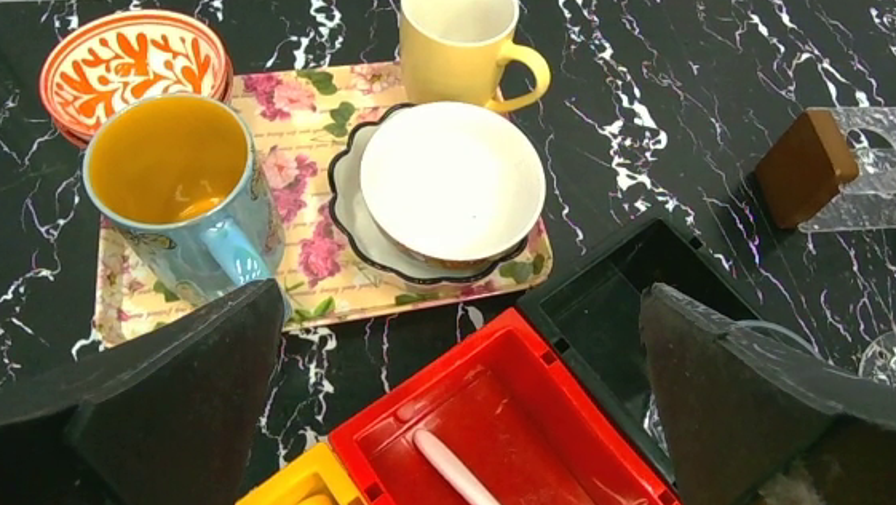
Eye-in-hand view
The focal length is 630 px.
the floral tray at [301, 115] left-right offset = Left: 12.9 centimetres.
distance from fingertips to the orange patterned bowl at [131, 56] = 40.4 centimetres.
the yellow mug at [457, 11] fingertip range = 34.6 centimetres.
